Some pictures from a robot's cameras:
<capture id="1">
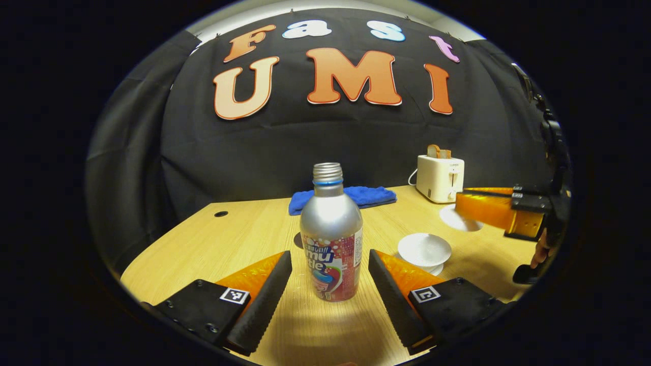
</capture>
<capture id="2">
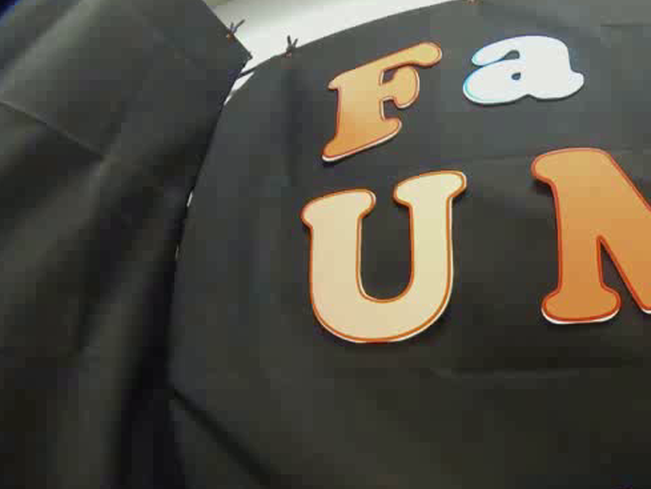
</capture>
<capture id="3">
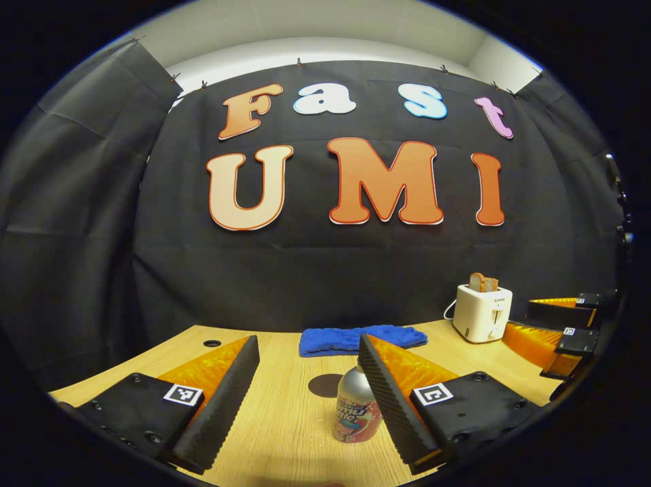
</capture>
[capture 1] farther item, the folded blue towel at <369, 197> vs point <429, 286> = the folded blue towel at <369, 197>
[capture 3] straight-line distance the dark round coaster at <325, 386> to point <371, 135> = 0.79 metres
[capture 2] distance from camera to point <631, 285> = 0.48 metres
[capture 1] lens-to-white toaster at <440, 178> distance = 0.41 metres
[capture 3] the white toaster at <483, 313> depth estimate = 0.43 metres
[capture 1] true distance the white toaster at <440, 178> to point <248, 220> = 0.61 metres
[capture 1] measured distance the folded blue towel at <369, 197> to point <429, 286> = 0.42 metres
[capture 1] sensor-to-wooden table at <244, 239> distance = 0.35 metres
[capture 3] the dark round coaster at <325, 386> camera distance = 0.35 metres
